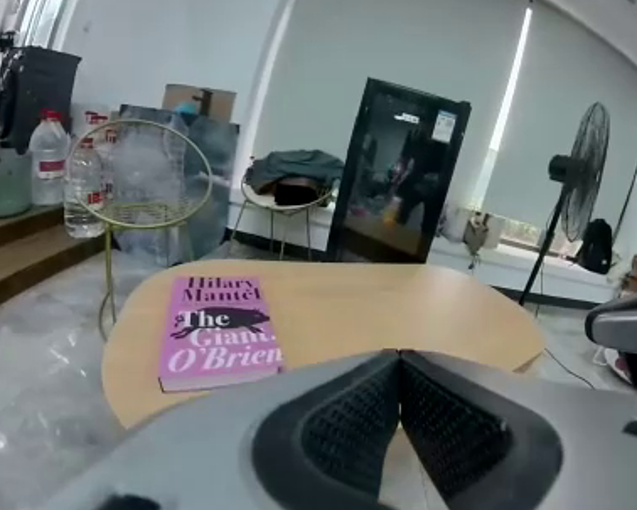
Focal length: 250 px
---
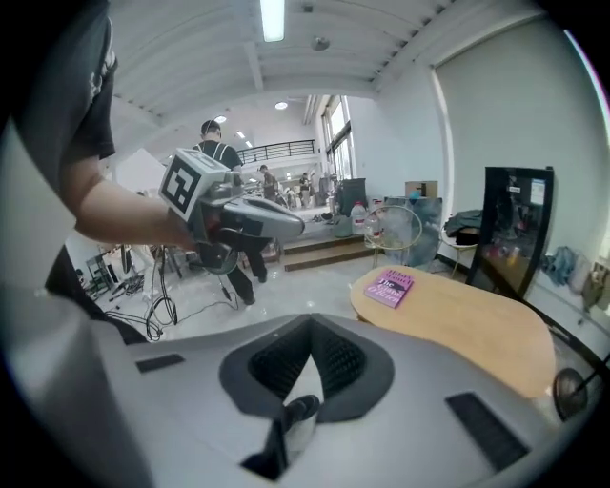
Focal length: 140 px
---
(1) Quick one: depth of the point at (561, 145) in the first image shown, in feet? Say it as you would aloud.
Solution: four feet
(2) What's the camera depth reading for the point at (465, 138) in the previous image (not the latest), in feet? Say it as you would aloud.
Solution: five feet
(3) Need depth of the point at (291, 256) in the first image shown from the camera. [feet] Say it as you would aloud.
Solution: six feet
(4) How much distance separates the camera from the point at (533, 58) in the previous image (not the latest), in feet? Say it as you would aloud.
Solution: four feet
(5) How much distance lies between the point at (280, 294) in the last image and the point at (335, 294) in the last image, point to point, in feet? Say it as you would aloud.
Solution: two feet
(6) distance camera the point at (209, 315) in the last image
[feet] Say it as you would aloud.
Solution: four feet
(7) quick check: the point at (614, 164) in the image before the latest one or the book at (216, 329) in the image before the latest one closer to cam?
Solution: the book at (216, 329) in the image before the latest one
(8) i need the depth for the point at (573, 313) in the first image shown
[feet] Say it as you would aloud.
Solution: five feet
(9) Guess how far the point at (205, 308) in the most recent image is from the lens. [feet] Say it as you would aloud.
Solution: four feet
